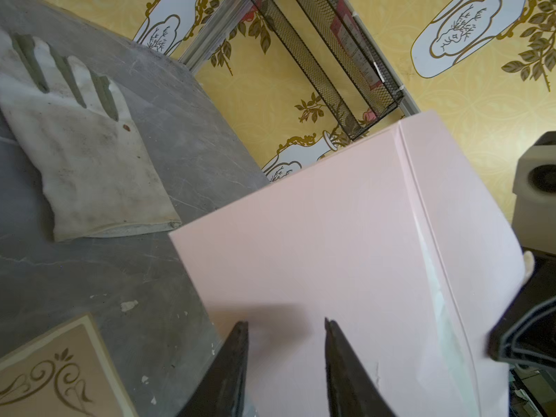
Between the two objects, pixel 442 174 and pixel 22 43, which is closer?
pixel 442 174

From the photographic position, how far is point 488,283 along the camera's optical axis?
0.134 metres

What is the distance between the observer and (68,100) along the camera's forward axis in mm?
268

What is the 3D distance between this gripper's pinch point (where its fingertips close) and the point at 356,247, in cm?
4.6

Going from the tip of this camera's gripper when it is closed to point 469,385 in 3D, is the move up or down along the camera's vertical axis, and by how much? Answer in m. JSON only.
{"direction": "down", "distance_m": 0.051}

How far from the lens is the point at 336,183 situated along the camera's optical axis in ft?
0.320

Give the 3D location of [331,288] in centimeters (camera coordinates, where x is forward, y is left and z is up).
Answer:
(10.3, -2.4, -3.3)

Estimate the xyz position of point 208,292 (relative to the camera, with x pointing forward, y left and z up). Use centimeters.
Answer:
(9.1, 2.7, -3.0)

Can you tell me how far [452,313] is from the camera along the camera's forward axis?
127 millimetres

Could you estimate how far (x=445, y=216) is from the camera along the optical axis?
0.117 m

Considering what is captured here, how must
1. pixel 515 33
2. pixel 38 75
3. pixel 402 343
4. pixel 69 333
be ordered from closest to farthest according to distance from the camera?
pixel 402 343 → pixel 69 333 → pixel 38 75 → pixel 515 33

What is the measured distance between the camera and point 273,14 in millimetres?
609

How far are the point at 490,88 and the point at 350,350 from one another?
0.763m

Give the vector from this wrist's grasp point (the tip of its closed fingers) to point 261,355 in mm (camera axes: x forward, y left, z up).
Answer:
(2, 9, -10)

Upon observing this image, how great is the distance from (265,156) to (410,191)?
25.43 inches

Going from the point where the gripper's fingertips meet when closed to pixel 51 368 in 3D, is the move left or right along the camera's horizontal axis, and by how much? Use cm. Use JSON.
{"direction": "left", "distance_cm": 12.4}

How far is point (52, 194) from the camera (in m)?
0.205

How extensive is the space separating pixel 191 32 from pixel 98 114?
0.468 metres

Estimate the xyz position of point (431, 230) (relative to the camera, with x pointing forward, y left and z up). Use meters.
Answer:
(0.115, -0.077, -0.010)

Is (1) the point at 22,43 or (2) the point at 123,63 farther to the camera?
(2) the point at 123,63

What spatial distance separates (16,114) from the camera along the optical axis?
21.6cm

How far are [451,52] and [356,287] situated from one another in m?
0.718

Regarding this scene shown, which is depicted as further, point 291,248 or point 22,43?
point 22,43

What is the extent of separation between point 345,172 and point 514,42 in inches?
30.04

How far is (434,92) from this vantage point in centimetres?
58.5

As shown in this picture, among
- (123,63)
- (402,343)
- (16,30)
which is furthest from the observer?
(123,63)

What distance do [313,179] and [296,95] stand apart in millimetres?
644
